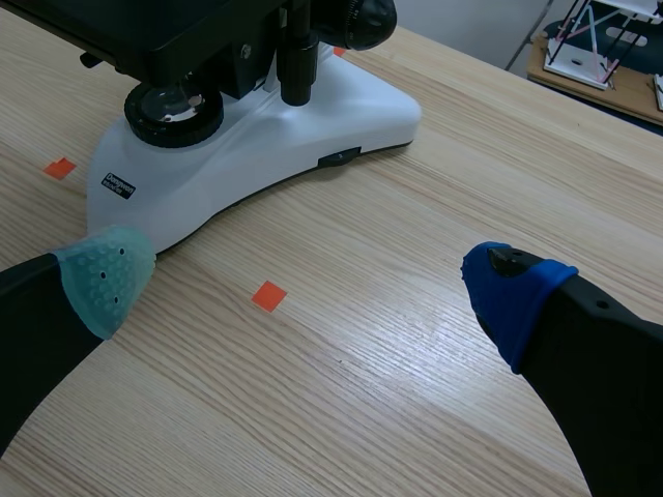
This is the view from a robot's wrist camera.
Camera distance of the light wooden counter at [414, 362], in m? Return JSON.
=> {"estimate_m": 0.289}
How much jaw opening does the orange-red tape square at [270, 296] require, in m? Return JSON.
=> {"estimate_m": 0.019}
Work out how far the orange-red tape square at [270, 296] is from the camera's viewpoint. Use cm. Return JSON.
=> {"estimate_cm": 30.3}
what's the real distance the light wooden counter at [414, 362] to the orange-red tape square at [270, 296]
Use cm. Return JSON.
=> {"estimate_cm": 11.5}
